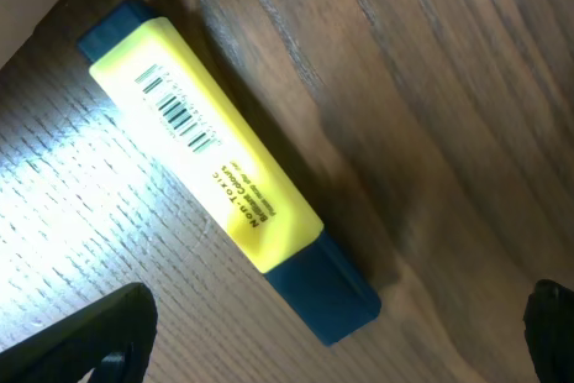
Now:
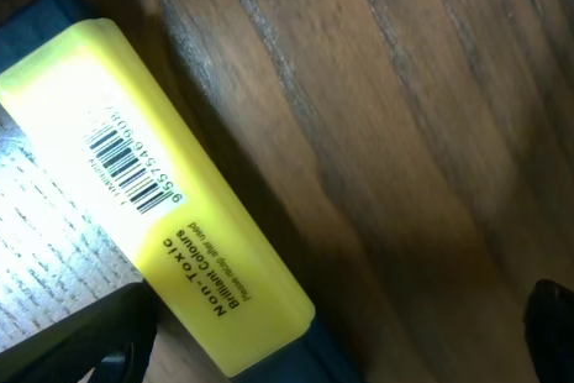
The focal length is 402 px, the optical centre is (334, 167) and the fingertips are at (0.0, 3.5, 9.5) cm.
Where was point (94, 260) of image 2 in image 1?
[161, 195]
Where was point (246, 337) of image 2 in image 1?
[274, 243]
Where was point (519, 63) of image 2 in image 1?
[473, 30]
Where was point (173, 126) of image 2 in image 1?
[214, 92]
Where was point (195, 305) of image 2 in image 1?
[236, 220]
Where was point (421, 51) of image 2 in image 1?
[394, 24]
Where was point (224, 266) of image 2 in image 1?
[255, 190]
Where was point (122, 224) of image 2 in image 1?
[183, 163]
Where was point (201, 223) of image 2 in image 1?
[238, 160]
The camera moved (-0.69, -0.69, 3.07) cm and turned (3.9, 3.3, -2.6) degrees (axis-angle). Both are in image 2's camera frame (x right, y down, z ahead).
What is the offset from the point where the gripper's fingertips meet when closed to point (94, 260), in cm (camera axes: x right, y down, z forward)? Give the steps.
Same point in image 1: (161, 195)
Lens distortion: small
Without the rotation = (161, 195) rotated by (-3.9, -3.3, 2.6) degrees = (130, 215)
Disparity in y = 215 - 260 = -45 px
Pixels from centre = 215 - 167 = 48 px
Depth = (focal length · move down - pixels from centre · move ahead) / disparity = (402 · (-0.69) - 48 · 3.07) / (-45) = (-277.38 - 147.36) / (-45) = -424.74 / (-45) = 9.4 cm
Right of the camera = (x - centre x) · depth / focal length = (94 - 334) · 9.4 / 402 = -5.6 cm
Down from the camera = (y - centre y) · depth / focal length = (260 - 167) · 9.4 / 402 = 2.2 cm
Offset = (right, down, depth) - fingertips = (-5.6, 2.2, 9.4) - (0.0, 3.5, 9.5) = (-5.6, -1.3, -0.1) cm
Would closing now pinch that exact spot? no
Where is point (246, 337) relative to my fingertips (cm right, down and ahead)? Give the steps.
Same point in image 1: (274, 243)
Lens distortion: small
Without the rotation = (274, 243) rotated by (-3.9, -3.3, 2.6) degrees = (245, 269)
Disparity in y = 269 - 337 = -68 px
Pixels from centre = 269 - 167 = 102 px
Depth = (focal length · move down - pixels from centre · move ahead) / disparity = (402 · (-0.69) - 102 · 3.07) / (-68) = (-277.38 - 313.14) / (-68) = -590.52 / (-68) = 8.7 cm
Right of the camera = (x - centre x) · depth / focal length = (246 - 334) · 8.7 / 402 = -1.9 cm
Down from the camera = (y - centre y) · depth / focal length = (337 - 167) · 8.7 / 402 = 3.7 cm
Offset = (right, down, depth) - fingertips = (-1.9, 3.7, 8.7) - (0.0, 3.5, 9.5) = (-1.9, 0.2, -0.8) cm
Would closing now pinch that exact spot? yes
